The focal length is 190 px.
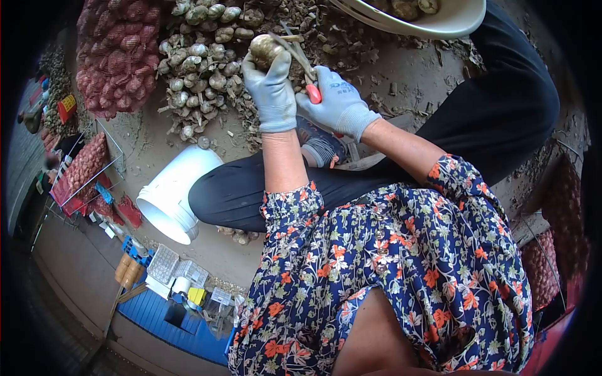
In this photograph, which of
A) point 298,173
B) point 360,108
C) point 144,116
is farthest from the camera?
point 144,116

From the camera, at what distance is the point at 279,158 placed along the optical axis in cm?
30.4

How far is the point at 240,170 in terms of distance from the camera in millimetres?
407

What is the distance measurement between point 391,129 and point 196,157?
741mm

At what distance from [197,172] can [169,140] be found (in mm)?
367

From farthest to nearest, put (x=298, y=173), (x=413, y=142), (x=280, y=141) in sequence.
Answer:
(x=298, y=173)
(x=280, y=141)
(x=413, y=142)

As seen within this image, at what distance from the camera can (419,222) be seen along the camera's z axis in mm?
194

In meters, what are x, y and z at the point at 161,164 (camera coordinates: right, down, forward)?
(-0.886, -0.190, 0.977)

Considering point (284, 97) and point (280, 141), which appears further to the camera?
point (280, 141)

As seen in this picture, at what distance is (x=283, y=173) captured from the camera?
312 mm

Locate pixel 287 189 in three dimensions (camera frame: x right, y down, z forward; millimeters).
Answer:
(-23, -8, 320)

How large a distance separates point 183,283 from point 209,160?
9.017 ft

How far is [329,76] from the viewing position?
10.36 inches

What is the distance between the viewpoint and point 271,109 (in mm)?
259

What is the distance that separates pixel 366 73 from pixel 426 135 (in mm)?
293

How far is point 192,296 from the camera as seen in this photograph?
4547 mm

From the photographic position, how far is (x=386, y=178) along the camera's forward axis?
1.112ft

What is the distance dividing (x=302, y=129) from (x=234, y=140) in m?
0.320

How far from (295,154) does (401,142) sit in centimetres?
17.0

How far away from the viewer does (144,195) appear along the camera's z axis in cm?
55.6

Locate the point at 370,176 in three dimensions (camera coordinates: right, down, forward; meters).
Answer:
(0.137, -0.037, 0.365)

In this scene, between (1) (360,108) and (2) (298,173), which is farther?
(2) (298,173)

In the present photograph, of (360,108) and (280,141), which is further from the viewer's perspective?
(280,141)
